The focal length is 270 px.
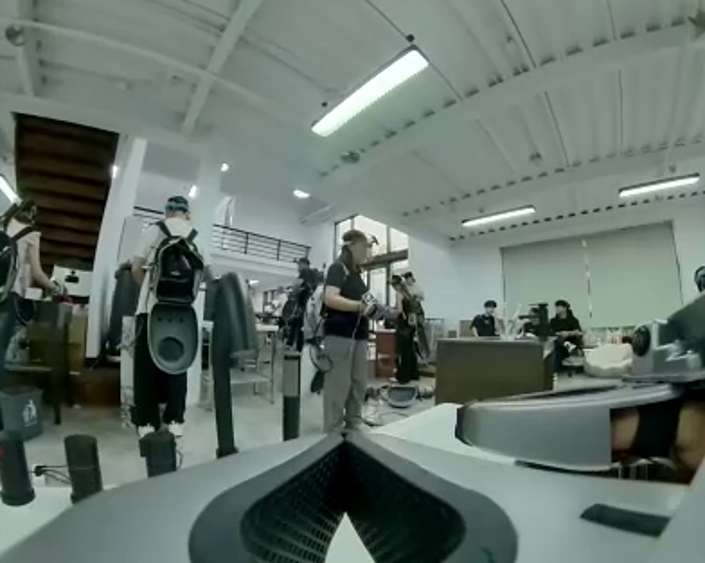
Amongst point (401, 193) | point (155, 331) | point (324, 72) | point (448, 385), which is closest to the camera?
point (448, 385)

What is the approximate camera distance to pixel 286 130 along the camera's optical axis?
8.615 ft

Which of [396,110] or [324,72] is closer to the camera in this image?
[324,72]

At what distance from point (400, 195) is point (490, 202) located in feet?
4.382

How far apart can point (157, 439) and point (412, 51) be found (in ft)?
6.913

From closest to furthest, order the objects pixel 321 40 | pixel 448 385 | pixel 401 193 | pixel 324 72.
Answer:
1. pixel 448 385
2. pixel 321 40
3. pixel 324 72
4. pixel 401 193

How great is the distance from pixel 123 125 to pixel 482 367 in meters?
3.341

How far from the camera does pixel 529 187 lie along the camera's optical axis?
324.2 cm

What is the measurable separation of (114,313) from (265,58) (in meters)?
2.565

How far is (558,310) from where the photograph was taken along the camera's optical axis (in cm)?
400.4

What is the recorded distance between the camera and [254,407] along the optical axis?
2.272 metres

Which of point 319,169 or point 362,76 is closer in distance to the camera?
point 362,76

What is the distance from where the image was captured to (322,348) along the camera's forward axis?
1.734 metres

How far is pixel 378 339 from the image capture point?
13.302 feet

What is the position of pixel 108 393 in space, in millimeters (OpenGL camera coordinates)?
(-1983, -897, -1662)

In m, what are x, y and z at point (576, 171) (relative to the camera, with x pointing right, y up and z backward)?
(2.836, 1.411, -2.773)

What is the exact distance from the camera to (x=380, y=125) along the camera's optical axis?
100.33 inches

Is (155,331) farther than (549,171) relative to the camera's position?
No

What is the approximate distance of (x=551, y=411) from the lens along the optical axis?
9.8 centimetres

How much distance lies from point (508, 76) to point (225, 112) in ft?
8.412

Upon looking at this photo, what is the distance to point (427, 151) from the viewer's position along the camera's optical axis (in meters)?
2.939

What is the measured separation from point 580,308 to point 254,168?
5.528 meters

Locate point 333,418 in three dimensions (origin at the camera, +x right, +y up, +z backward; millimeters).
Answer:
(-125, -920, -1703)
